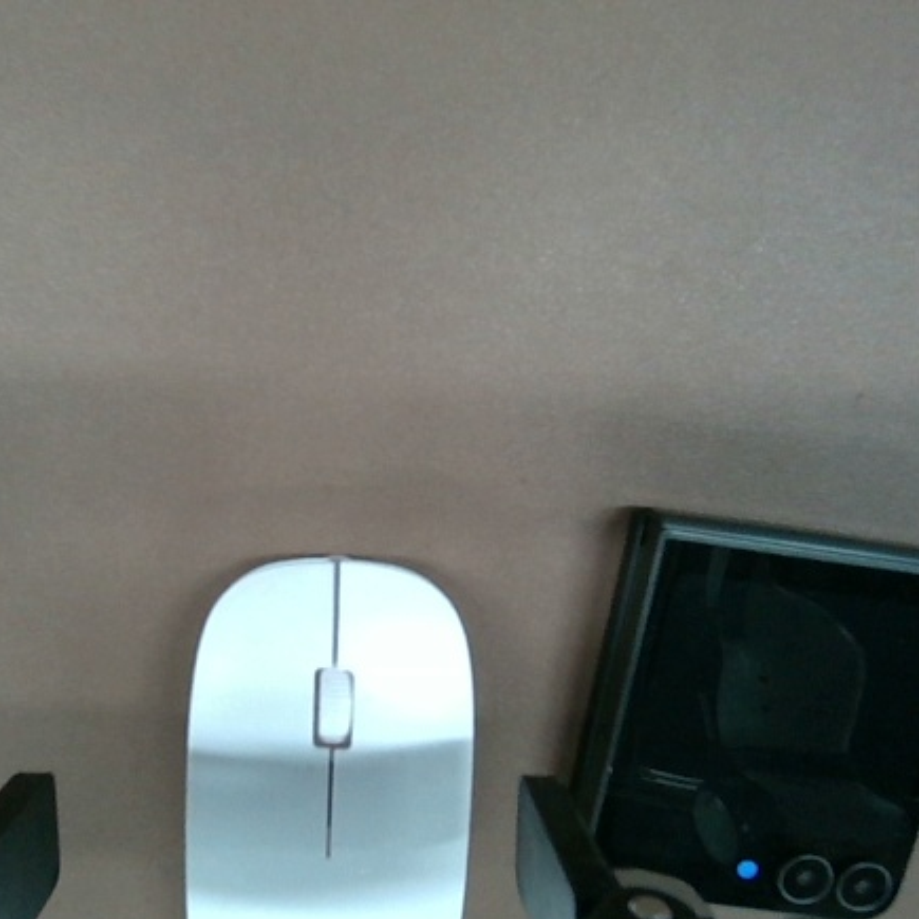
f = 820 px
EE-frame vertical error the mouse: Up by 2.3 centimeters
